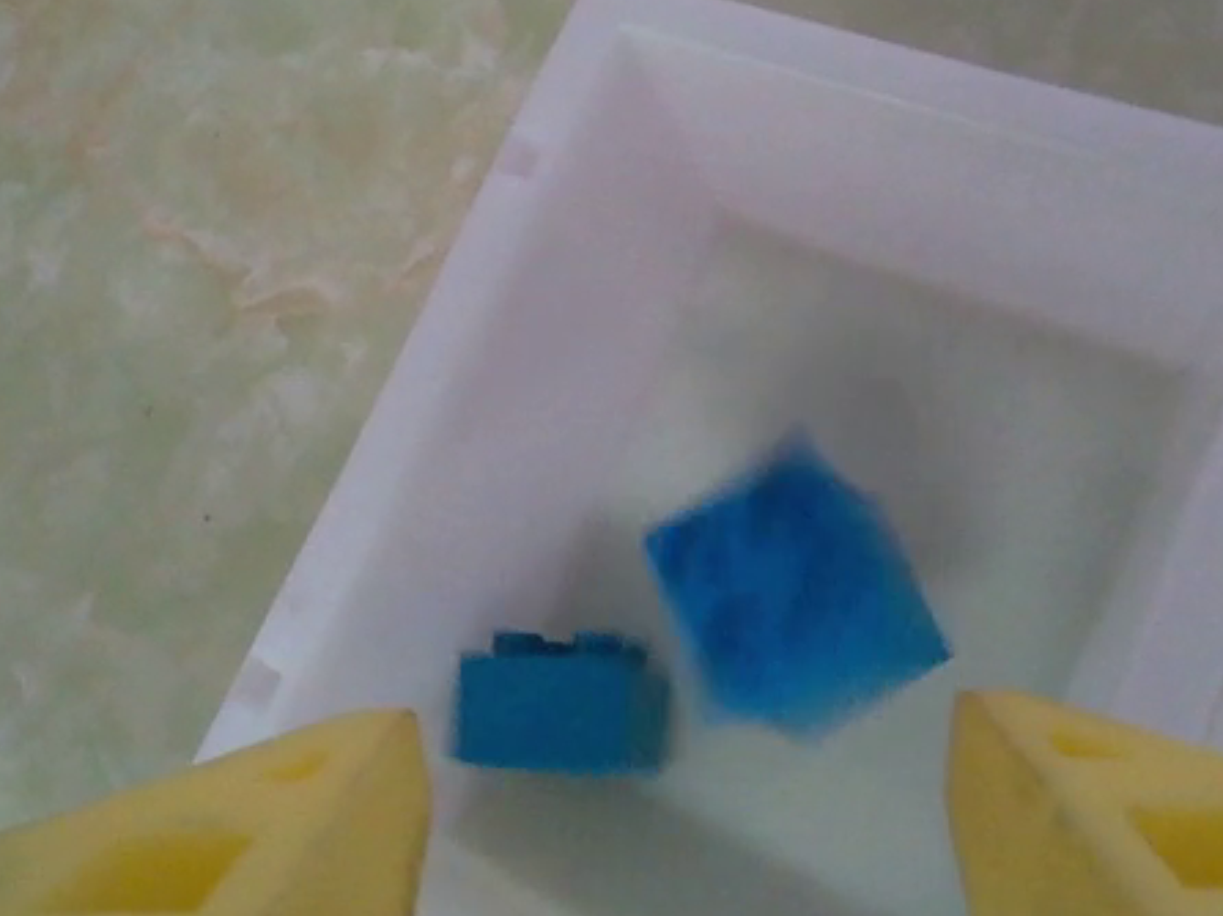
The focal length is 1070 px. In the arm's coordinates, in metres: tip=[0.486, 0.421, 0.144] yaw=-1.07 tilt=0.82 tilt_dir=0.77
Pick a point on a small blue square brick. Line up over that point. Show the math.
Small blue square brick: at (782, 574)
Spot straight below the gripper: (866, 729)
Error right in the picture ≈ -0.008 m
Error up in the picture ≈ 0.026 m
Picture right, in the arm's axes = (cos(yaw), sin(yaw)) = (cos(-1.07), sin(-1.07)) = (0.480, -0.877)
Picture up, in the arm's axes = (-sin(yaw), cos(yaw)) = (0.877, 0.480)
Move = error right × picture right + error up × picture up = -0.008 × (0.480, -0.877) + 0.026 × (0.877, 0.480) = (0.019, 0.019) m
Goal = tip + move = (0.486, 0.421) + (0.019, 0.019) = (0.505, 0.440) m
Length of the move = √(0.019² + 0.019²) = 0.027 m
Lined up before the move (within 0.02 m)? 0.027 ≥ 0.02, so no
